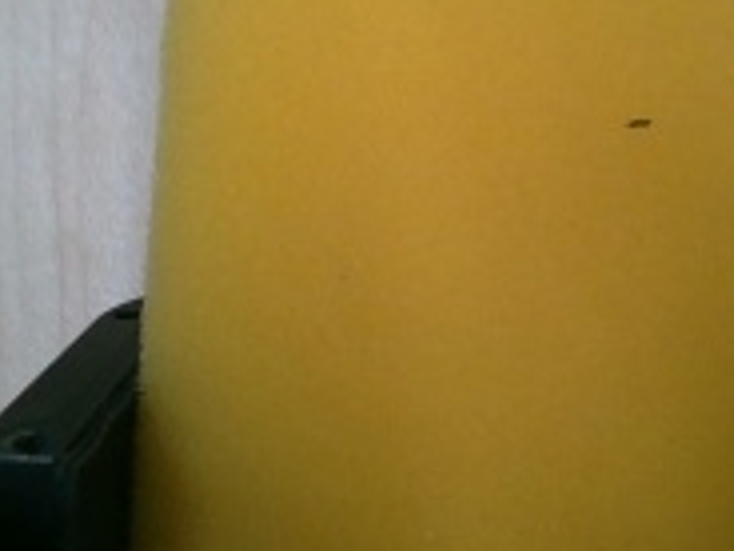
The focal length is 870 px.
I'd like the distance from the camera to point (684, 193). about 64 mm
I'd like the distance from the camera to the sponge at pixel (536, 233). about 64 mm
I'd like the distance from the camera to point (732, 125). about 64 mm
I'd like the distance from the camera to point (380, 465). about 63 mm
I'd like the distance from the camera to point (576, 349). about 63 mm
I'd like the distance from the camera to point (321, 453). about 64 mm
